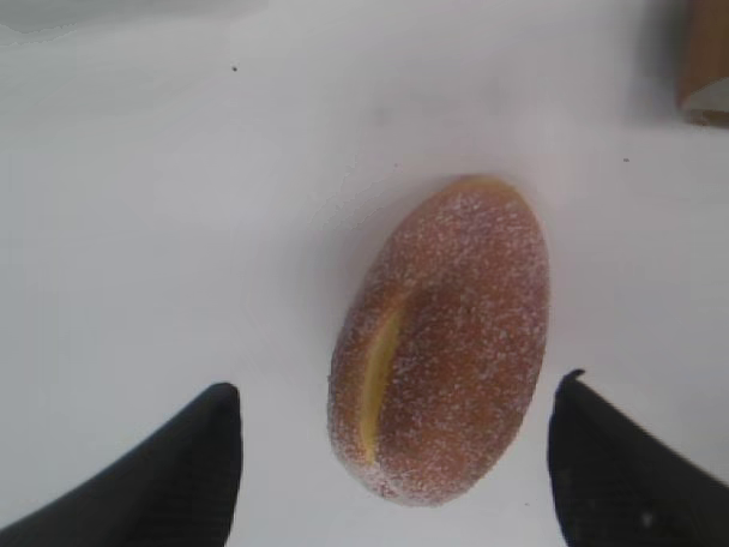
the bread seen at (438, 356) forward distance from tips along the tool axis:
4 cm
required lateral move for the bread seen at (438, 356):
right
